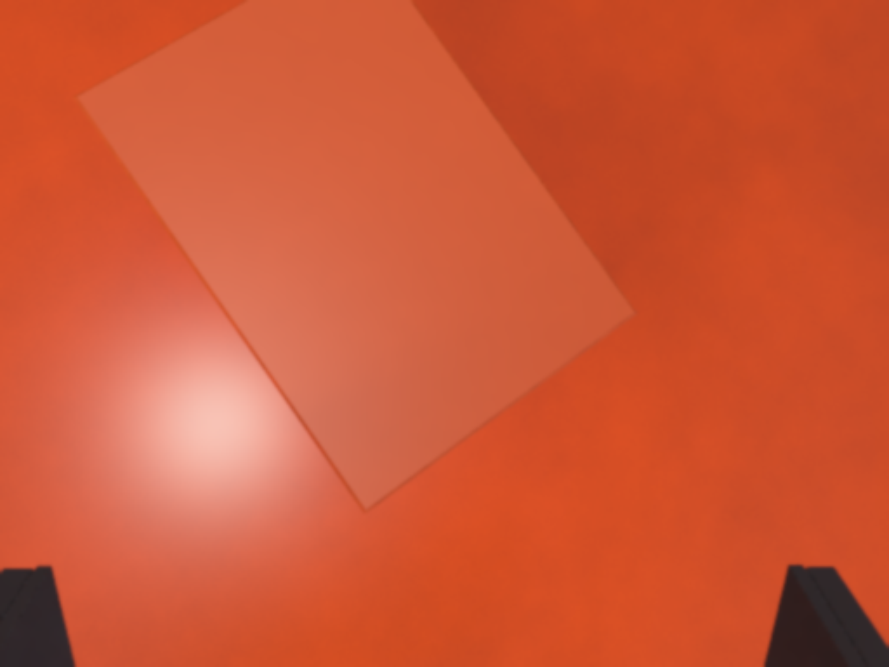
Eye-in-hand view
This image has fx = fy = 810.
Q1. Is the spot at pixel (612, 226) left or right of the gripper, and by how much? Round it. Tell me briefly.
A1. Roughly 6cm to the right for the spot at pixel (612, 226).

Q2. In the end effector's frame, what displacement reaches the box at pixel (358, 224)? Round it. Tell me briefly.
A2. 1cm to the left, 4cm up and 8cm forward, gripper frame.

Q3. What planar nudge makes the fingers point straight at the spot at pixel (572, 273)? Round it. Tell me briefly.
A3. Correction is 3cm to the right and 3cm up.

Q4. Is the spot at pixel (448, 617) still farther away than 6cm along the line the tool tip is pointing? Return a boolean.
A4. true

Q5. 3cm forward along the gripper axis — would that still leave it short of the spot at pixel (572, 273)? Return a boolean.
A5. true

